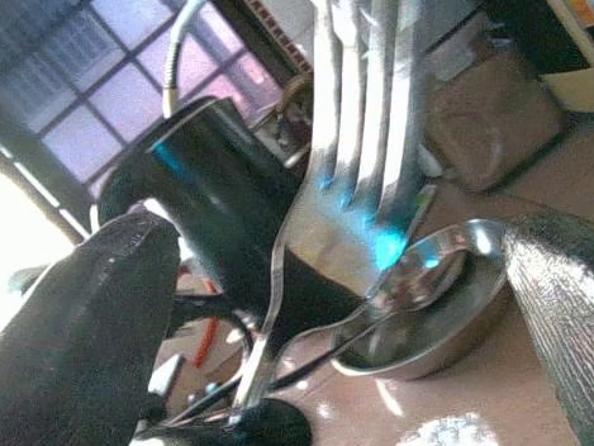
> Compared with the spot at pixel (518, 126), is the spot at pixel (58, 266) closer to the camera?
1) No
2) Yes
2)
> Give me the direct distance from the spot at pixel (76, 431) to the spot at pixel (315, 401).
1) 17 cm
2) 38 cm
2)
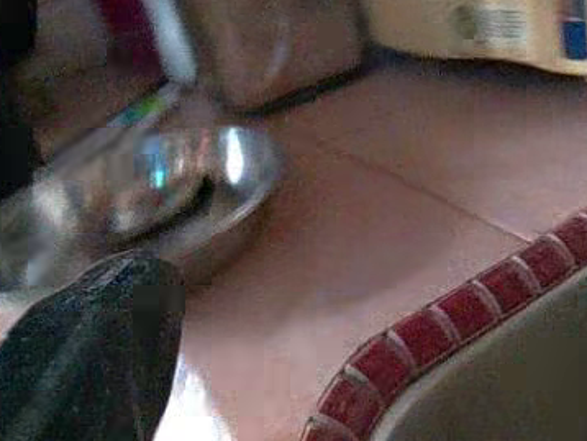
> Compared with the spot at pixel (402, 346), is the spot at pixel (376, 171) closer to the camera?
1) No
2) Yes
1)
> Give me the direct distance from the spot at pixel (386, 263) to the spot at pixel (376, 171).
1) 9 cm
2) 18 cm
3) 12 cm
1)
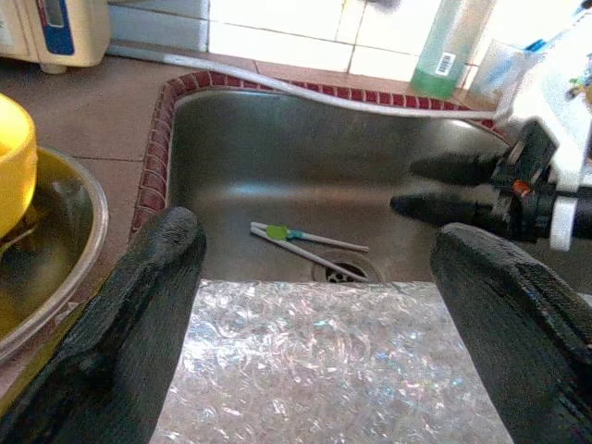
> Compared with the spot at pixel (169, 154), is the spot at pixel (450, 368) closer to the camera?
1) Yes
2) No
1)
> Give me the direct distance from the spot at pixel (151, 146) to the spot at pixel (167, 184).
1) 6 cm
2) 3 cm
2)
